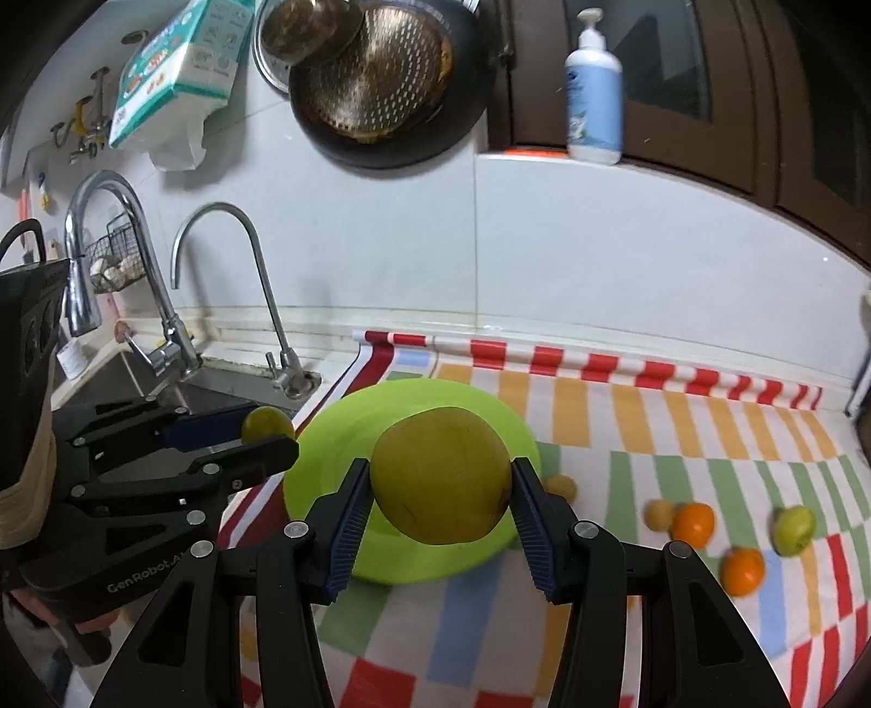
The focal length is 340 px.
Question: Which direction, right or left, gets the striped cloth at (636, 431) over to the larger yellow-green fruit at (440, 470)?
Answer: Left.

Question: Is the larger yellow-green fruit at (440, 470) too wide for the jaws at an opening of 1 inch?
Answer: Yep.

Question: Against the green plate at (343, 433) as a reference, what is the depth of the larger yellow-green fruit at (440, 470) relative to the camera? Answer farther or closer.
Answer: Closer.

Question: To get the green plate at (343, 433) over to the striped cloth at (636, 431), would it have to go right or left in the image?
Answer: Right.

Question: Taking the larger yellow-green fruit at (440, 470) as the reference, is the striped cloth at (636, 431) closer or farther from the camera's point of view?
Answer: Farther.

